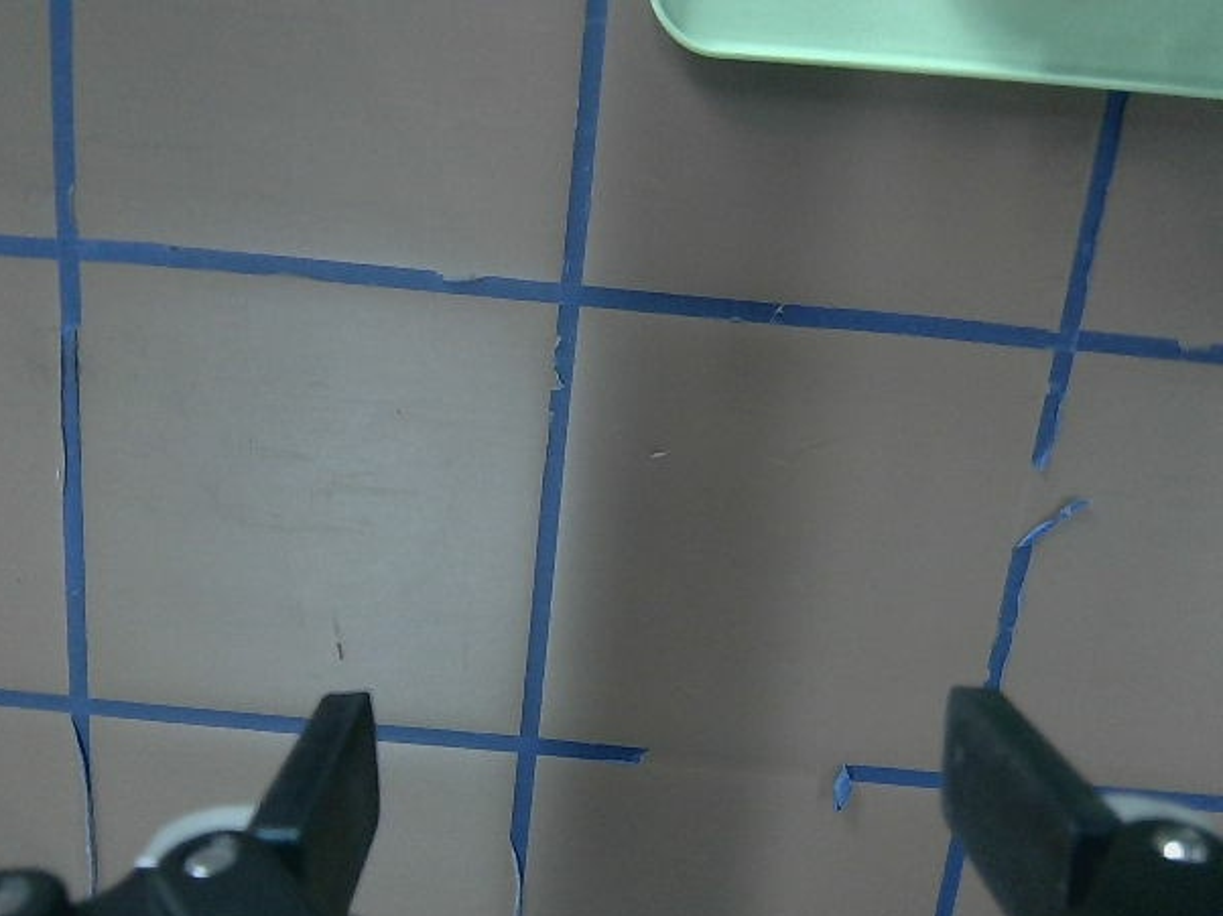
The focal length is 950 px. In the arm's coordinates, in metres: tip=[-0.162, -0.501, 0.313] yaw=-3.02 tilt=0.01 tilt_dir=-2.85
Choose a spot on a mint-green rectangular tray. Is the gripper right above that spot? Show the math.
Mint-green rectangular tray: at (1134, 45)
Going straight down, the gripper lands at: (618, 432)
Offset right in the picture ≈ 0.232 m
Offset up in the picture ≈ 0.173 m
Picture right, in the arm's axes = (cos(yaw), sin(yaw)) = (cos(-3.02), sin(-3.02)) = (-0.993, -0.121)
Picture up, in the arm's axes = (-sin(yaw), cos(yaw)) = (0.121, -0.993)
Move = offset right * picture right + offset up * picture up = 0.232 * (-0.993, -0.121) + 0.173 * (0.121, -0.993) = (-0.209, -0.200) m
New position = tip + move = (-0.162, -0.501) + (-0.209, -0.200) = (-0.371, -0.701) m
Length of the move = sqrt((-0.209)^2 + (-0.200)^2) = 0.289 m
Lined up (within 0.02 m)? 0.289 >= 0.02, so no
